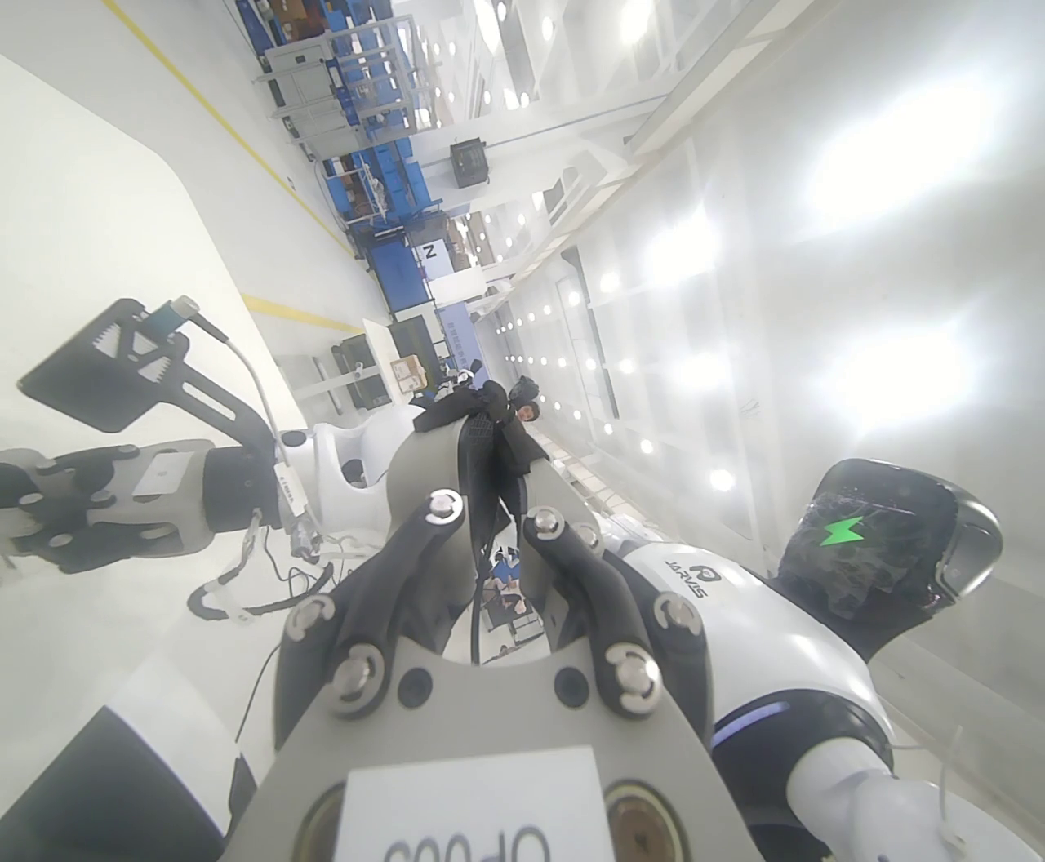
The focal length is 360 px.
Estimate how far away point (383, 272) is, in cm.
613.6
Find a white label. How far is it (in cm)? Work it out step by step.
Pixel: (401, 812)
Edges: (344, 804), (603, 804)
Size in the image = 603 - 344 = 259 px
True size: about 3.5 cm
Depth = focal length * true size / size in the image = 360 * 3.5 / 259 = 4.9 cm
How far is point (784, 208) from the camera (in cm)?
346.6
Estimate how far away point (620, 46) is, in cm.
428.4
